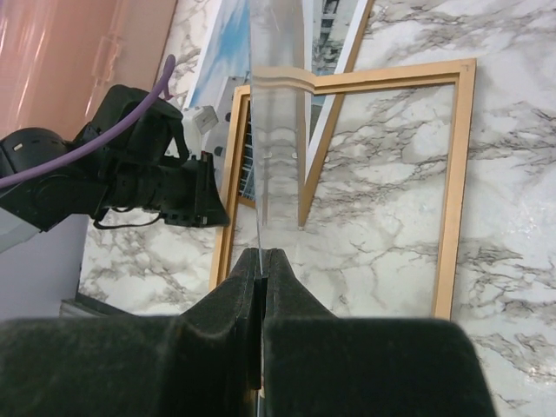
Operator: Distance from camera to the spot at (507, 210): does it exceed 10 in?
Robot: Yep.
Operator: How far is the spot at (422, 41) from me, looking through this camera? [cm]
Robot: 42.2 cm.
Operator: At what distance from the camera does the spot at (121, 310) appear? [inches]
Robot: 26.7 in.
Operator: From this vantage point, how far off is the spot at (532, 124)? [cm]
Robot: 35.4 cm.
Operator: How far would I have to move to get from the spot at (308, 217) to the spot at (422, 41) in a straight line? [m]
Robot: 0.267 m.
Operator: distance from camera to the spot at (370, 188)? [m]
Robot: 0.438 m.
